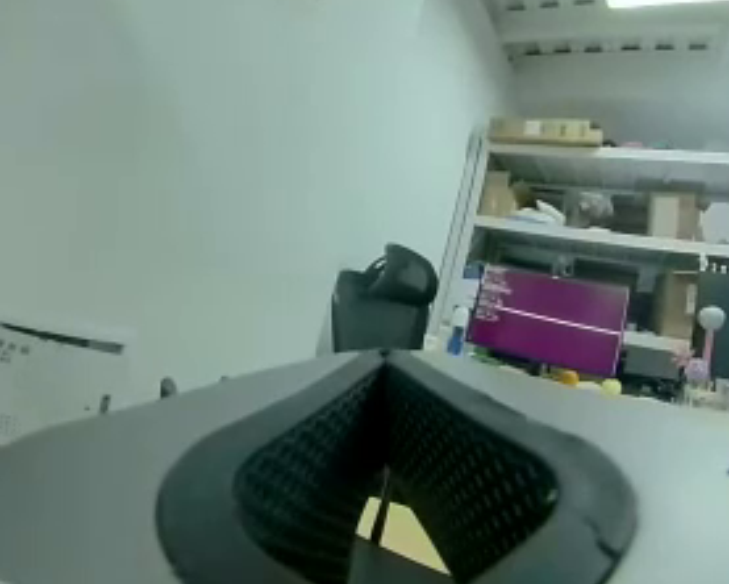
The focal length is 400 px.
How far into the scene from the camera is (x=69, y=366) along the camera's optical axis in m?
0.564

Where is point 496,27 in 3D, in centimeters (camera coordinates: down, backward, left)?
(-168.3, -210.2, -87.9)

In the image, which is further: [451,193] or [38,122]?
[451,193]

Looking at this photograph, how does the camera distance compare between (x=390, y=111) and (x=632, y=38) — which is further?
(x=632, y=38)

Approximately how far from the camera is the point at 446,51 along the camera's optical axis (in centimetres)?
162.0

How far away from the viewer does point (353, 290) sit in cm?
111.5

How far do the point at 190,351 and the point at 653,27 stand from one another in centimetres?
273.9

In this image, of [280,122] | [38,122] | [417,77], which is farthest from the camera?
[417,77]

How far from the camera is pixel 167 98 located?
55.7 cm

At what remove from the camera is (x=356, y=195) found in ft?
3.363

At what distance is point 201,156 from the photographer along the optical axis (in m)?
0.646

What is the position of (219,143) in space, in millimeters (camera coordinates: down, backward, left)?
(-255, -664, 268)

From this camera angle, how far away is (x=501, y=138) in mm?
1929

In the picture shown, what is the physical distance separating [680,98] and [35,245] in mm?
3109

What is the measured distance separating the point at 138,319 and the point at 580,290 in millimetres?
1507

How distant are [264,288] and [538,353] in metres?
1.196

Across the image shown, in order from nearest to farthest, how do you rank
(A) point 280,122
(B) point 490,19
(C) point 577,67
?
(A) point 280,122, (B) point 490,19, (C) point 577,67

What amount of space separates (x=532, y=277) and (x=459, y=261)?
19.93 inches

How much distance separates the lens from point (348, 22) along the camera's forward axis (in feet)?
2.644

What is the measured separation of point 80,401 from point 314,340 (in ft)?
1.843

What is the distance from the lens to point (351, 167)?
97.6 cm

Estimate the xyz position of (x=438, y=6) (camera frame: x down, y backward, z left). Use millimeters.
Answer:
(-1277, -1459, -337)

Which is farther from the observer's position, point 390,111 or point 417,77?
point 417,77
